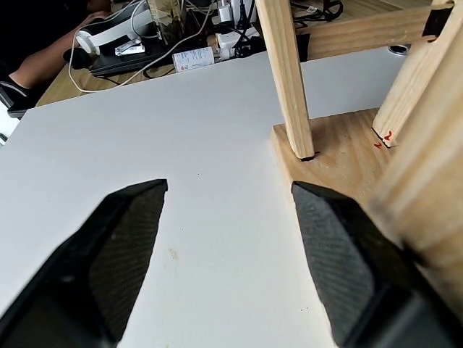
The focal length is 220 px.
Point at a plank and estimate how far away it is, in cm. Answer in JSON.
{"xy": [275, 17], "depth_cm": 14.8}
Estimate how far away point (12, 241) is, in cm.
25.7
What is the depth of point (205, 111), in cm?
36.2
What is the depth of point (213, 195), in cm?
25.8
